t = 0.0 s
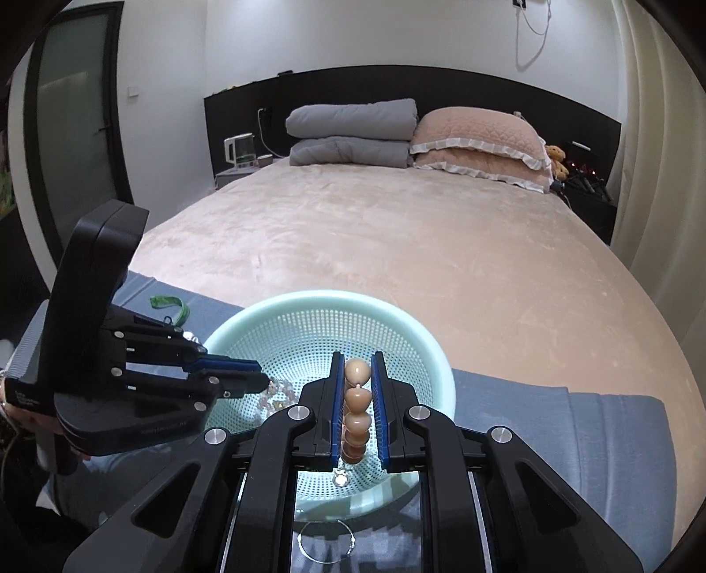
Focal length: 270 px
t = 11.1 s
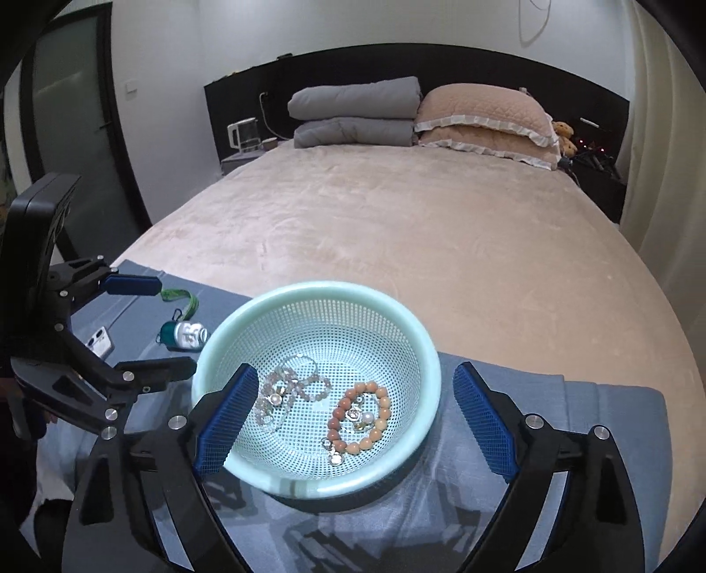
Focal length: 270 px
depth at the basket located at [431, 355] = 8.0 inches
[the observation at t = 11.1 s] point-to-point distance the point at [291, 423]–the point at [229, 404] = 6.9 inches
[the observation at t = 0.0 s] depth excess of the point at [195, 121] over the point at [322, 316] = 50.3 inches
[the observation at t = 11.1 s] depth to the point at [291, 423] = 9.3 inches
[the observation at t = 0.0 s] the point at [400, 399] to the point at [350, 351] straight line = 7.7 inches
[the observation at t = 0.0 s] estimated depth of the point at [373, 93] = 49.7 inches
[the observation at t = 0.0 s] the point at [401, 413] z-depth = 3.0 inches
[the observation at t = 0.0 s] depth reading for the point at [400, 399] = 3.3 inches
